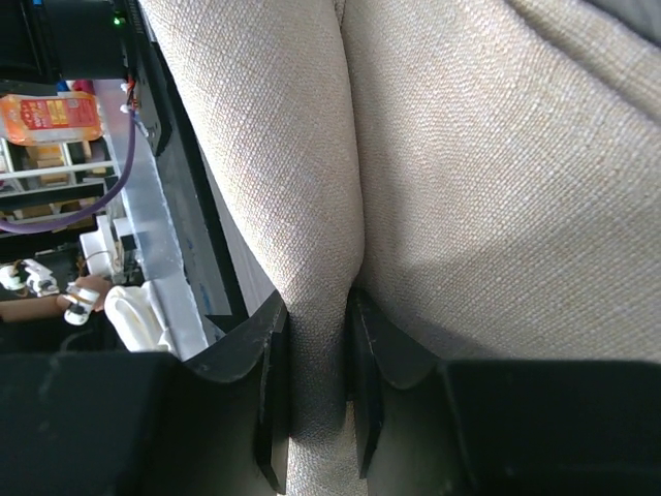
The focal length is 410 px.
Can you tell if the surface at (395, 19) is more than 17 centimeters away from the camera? nope
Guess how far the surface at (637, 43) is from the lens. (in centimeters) 6.4 centimeters from the camera.
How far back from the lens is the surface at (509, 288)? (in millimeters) Depth: 95 millimeters.
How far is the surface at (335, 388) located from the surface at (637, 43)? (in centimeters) 10.1 centimeters
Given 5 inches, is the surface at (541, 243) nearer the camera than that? yep
